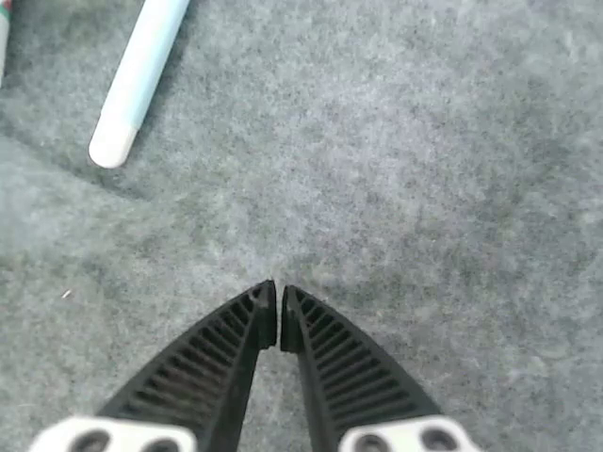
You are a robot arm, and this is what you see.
What is the distance between the pen at column 142, row 76 and the surface at column 115, row 185, measured point to point? Use a full sentence. -> The segment joining the pen at column 142, row 76 and the surface at column 115, row 185 has a length of 3.6 centimeters.
I'm wondering how far the surface at column 406, row 383 is from the surface at column 389, row 190. Use a full sentence. -> From the surface at column 389, row 190 to the surface at column 406, row 383 it is 6.9 centimeters.
What distance is the surface at column 389, row 190 from the camera at? Use a full sentence. -> The depth of the surface at column 389, row 190 is 14.1 centimeters.
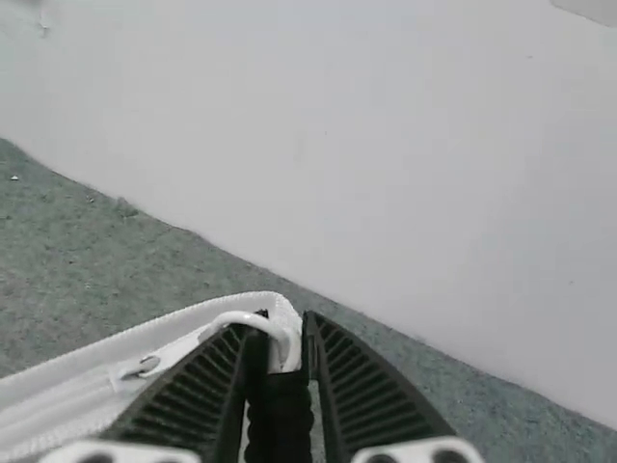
What is the distance between the surface at column 376, row 142 and the pale wall at column 386, row 145, measured point to point? Use a full sentence. -> The segment joining the surface at column 376, row 142 and the pale wall at column 386, row 145 has a length of 0.9 centimeters.
I'm wondering how far the surface at column 595, row 441 is from the surface at column 419, row 41. Use a full sentence. -> From the surface at column 419, row 41 to the surface at column 595, row 441 it is 38.8 centimeters.
What distance is the pale wall at column 386, row 145 from the camera at? Use a full sentence. -> The depth of the pale wall at column 386, row 145 is 38.6 centimeters.
